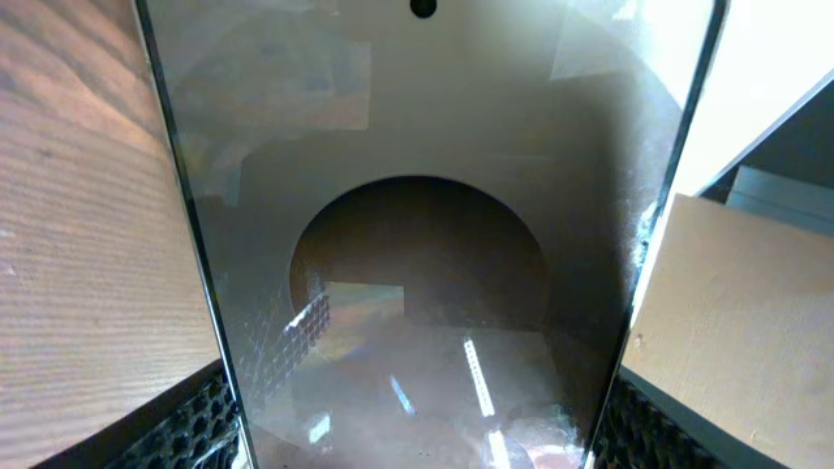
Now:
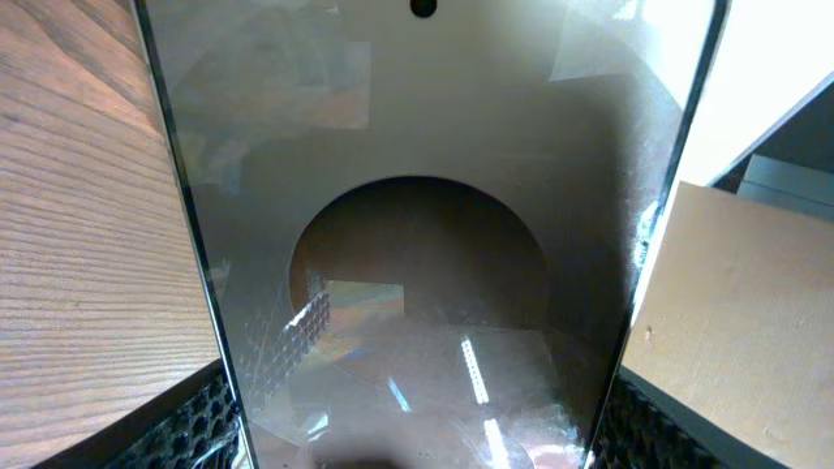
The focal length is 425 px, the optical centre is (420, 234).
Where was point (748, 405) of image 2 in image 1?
[736, 411]
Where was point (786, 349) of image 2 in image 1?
[772, 356]
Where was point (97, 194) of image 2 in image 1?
[97, 210]
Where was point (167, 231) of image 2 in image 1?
[165, 244]
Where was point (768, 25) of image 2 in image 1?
[750, 43]
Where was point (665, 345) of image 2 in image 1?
[654, 352]
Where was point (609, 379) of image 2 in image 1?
on the gripper
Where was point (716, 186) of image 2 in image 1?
[704, 196]
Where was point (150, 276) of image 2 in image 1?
[148, 288]
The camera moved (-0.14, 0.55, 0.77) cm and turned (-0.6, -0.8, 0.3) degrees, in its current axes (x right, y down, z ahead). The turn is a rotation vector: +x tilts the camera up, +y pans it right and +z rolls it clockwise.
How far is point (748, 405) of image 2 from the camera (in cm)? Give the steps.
Same point in image 1: (736, 411)
Lens distortion: small
With the camera's turn undone = (736, 411) rotated by (0.6, 0.8, -0.3) degrees = (745, 406)
Shift in x = 745 - 748 = -3 px, too small to triangulate
Depth ~ 69.1 cm
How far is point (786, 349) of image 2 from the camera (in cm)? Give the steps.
Same point in image 1: (772, 356)
Lens distortion: small
With the camera's turn undone = (772, 356) rotated by (0.6, 0.8, -0.3) degrees = (782, 351)
Shift in x = 782 - 786 = -4 px, too small to triangulate
Depth ~ 69.0 cm
